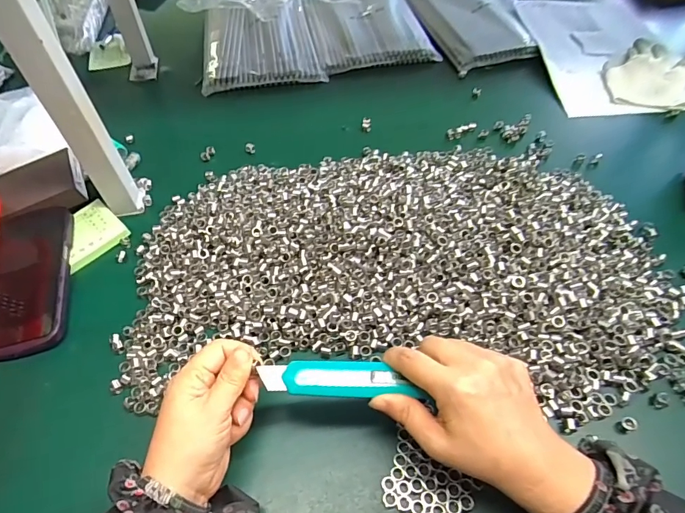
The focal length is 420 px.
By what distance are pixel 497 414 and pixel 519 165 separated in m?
0.345

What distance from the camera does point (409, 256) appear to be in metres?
0.415

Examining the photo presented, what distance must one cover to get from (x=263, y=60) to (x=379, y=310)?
47.8cm

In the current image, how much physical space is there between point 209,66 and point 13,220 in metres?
0.376

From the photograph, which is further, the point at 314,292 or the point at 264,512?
the point at 314,292

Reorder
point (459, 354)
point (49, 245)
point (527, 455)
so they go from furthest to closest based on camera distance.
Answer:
point (49, 245) > point (459, 354) > point (527, 455)

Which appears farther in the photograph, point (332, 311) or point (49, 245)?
point (49, 245)

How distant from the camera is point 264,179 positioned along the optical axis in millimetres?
500

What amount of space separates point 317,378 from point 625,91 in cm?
61.5

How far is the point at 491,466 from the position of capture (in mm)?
242

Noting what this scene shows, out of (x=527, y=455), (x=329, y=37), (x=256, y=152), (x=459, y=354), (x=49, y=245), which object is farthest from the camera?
(x=329, y=37)

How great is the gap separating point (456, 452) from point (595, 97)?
580 mm

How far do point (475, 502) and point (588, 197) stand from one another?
34.6 cm

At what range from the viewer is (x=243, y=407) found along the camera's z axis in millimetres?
285

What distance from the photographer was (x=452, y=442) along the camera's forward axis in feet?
0.820

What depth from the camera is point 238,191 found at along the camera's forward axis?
0.480m

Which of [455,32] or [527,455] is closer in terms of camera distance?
[527,455]

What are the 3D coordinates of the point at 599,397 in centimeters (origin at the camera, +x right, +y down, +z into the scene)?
(20.7, 11.6, 33.6)

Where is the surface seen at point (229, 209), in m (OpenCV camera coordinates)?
(-0.123, -0.048, 0.449)

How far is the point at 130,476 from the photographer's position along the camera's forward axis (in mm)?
236

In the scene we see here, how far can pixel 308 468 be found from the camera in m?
0.307

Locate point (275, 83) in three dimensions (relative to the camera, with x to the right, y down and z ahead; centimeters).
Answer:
(-10.5, -25.7, 65.7)

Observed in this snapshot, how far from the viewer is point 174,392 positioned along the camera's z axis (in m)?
0.264
